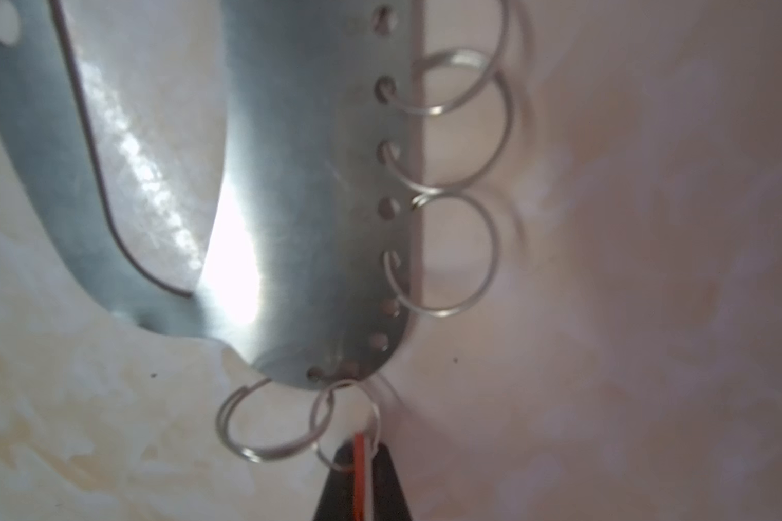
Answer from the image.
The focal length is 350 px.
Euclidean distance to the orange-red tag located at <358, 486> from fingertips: 0.016 m
